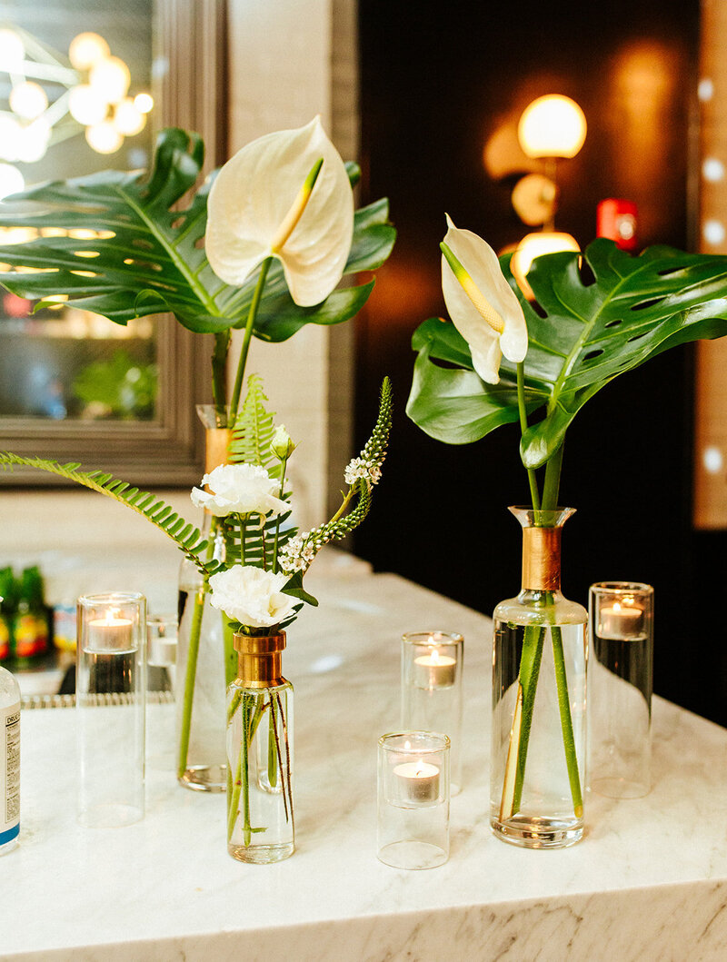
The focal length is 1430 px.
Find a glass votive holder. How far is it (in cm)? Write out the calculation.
Location: (111, 707)
Endpoints: (111, 593), (111, 827)
Span in the image = 827 - 593 = 234 px
Actual span ~ 19.5 cm
Distance from the camera = focal length * actual span / span in the image = 1430 * 19.5 / 234 = 119.2 cm
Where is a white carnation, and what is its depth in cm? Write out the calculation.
Location: (239, 491)
Endpoints: (192, 489), (284, 501)
Span in the image = sqrt((284 - 192)**2 + (501 - 489)**2) = 93 px
Actual span ~ 7.1 cm
Distance from the camera = focal length * actual span / span in the image = 1430 * 7.1 / 93 = 109.2 cm
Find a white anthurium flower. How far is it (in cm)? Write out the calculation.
Location: (282, 212)
Endpoints: (290, 131), (293, 300)
Span in the image = sqrt((293 - 290)**2 + (300 - 131)**2) = 169 px
Actual span ~ 14.6 cm
Distance from the camera = focal length * actual span / span in the image = 1430 * 14.6 / 169 = 123.5 cm
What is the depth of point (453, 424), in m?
1.27
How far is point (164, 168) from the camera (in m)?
1.48
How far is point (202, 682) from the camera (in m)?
1.29
